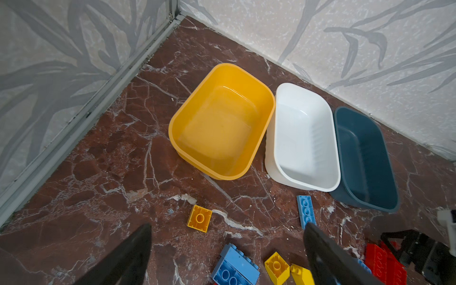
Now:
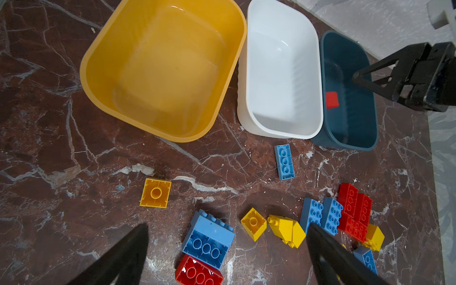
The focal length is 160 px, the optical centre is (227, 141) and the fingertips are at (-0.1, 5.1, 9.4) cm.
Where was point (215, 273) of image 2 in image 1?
out of view
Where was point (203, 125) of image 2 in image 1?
[239, 168]
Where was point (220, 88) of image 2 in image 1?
[254, 142]
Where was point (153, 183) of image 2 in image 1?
[199, 209]
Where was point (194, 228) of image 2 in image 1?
[224, 258]
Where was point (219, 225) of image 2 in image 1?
[246, 261]
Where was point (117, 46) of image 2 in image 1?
[191, 109]
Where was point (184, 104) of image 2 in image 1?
[225, 152]
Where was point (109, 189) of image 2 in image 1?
[162, 211]
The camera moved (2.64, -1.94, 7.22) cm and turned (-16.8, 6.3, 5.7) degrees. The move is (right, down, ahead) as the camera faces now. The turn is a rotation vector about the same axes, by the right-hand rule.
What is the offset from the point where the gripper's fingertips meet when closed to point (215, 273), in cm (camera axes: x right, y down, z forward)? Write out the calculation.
Same point in image 1: out of view, so can't triangulate
Depth by eye ~ 23.5 cm
Right of the camera ~ -1.6 cm
Down from the camera ~ 18.1 cm
Offset = (right, down, depth) - fingertips = (-1.6, 18.1, 23.5) - (-0.1, 5.1, 9.4) = (-1.5, 13.0, 14.1) cm
Would closing now pinch that exact spot? no
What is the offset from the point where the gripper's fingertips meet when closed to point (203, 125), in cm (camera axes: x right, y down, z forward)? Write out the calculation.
Same point in image 1: (239, 168)
Lens distortion: small
Corrected for the turn = (239, 168) rotated by (16.8, -6.3, -5.7) degrees = (222, 120)
Disparity in x = 222 - 203 = 19 px
Pixels from centre = 222 - 227 = -5 px
Depth = (focal length * move right - pixels from centre * move ahead) / disparity = (160 * 2.64 - (-5) * 7.22) / 19 = (422.4 - (-36.1)) / 19 = 458.5 / 19 = 24.1 cm
Right of the camera = (x - centre x) * depth / focal length = (203 - 227) * 24.1 / 160 = -3.6 cm
Down from the camera = (y - centre y) * depth / focal length = (125 - 141) * 24.1 / 160 = -2.4 cm
Offset = (right, down, depth) - fingertips = (-3.6, -2.4, 24.1) - (-0.1, 5.1, 9.4) = (-3.5, -7.5, 14.7) cm
Would closing now pinch that exact spot? no
